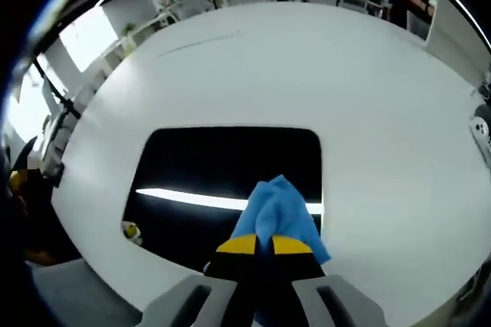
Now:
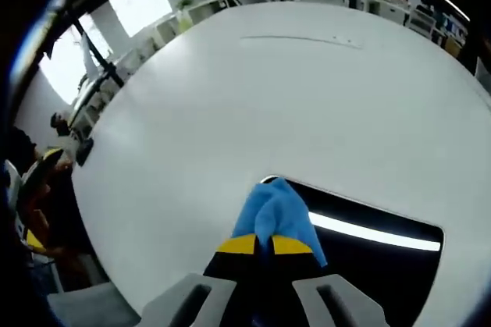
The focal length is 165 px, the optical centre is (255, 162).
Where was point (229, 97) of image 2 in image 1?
[143, 98]
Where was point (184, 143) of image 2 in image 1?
[118, 134]
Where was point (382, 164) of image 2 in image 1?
[232, 100]
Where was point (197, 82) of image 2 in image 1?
[128, 96]
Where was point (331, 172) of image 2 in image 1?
[191, 116]
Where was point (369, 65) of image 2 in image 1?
[247, 43]
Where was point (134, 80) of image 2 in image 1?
[89, 109]
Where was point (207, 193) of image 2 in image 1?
[127, 155]
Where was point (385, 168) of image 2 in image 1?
[234, 101]
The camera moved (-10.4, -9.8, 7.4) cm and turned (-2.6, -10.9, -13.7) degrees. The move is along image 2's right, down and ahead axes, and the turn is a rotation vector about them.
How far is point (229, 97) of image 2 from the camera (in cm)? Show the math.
In image 1: (143, 98)
Lens distortion: too large to triangulate
Depth ≈ 22.6 cm
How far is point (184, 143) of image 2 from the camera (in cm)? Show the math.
In image 1: (118, 134)
Lens distortion: too large to triangulate
Depth ≈ 20.4 cm
